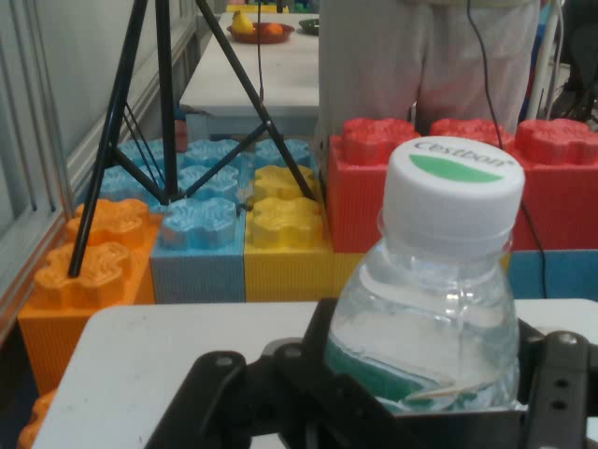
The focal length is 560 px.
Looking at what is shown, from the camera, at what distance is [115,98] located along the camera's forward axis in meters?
0.857

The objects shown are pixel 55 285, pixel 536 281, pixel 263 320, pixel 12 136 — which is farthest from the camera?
pixel 536 281

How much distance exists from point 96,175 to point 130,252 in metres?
0.128

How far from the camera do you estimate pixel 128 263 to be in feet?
2.775

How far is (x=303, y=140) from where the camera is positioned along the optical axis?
1387mm

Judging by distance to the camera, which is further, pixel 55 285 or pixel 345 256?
pixel 345 256

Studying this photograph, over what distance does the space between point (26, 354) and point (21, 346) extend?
0.023 metres

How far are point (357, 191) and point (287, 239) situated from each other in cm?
14.5

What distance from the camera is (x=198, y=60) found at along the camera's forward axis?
274.4cm

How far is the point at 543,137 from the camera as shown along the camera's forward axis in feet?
2.969

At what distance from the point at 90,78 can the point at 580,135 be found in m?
1.078

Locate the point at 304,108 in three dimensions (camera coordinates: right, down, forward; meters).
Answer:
(0.008, -0.272, 1.344)

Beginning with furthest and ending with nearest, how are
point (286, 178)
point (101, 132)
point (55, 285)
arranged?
point (101, 132) → point (286, 178) → point (55, 285)

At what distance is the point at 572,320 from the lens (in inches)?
25.27

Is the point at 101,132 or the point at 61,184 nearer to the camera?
the point at 61,184

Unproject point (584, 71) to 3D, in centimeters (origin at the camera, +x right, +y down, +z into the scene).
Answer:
(129.0, -69.0, 259.5)

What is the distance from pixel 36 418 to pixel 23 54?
0.526m

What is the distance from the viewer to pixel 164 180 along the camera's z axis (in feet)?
3.403

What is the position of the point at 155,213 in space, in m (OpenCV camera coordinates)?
(-0.263, -0.017, 1.025)

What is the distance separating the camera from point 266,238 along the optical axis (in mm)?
934

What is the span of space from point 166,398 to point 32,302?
371 mm

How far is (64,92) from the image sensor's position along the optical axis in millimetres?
1213

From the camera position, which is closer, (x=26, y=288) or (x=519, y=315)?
(x=519, y=315)
